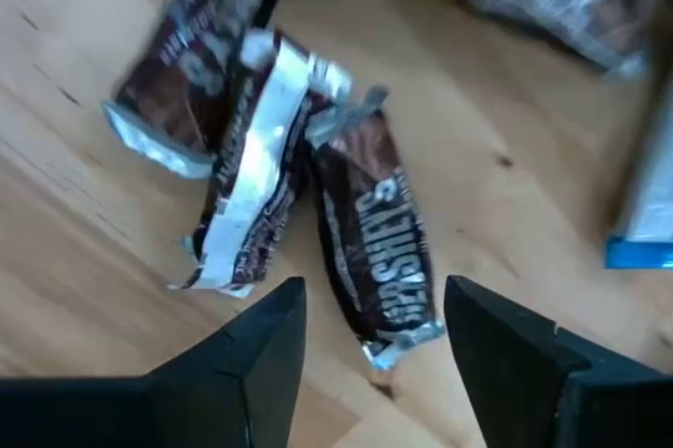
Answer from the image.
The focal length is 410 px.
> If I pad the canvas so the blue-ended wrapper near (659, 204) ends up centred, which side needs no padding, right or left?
left
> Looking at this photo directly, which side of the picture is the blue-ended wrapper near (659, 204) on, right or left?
right
